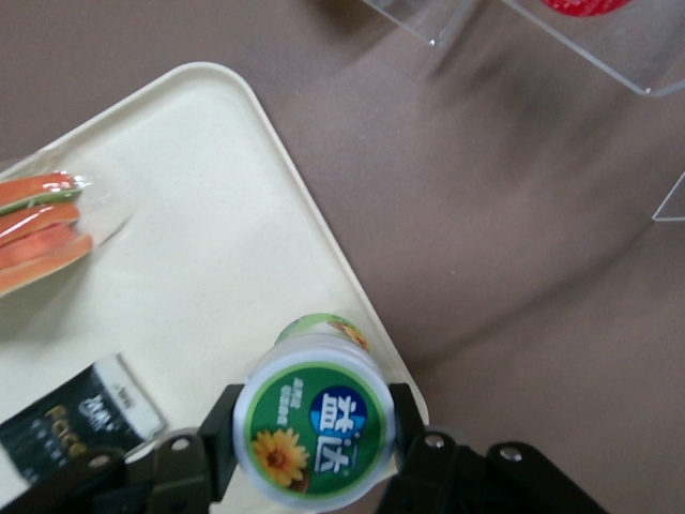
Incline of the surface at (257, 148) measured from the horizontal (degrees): 2
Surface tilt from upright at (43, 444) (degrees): 88
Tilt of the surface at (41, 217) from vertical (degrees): 11
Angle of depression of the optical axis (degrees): 86
